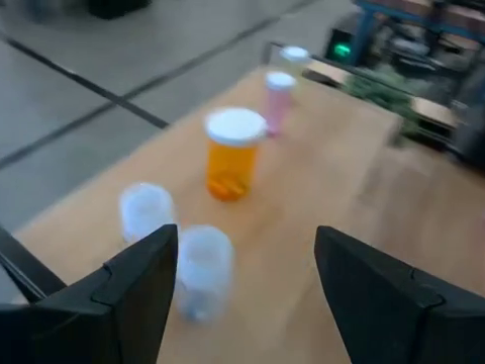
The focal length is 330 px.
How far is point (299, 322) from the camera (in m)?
0.23
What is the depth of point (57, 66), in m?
2.44
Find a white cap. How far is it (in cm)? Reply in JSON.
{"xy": [235, 125], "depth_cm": 24.9}
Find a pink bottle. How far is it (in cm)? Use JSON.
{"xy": [280, 81], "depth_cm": 32.0}
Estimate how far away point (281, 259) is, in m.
0.25
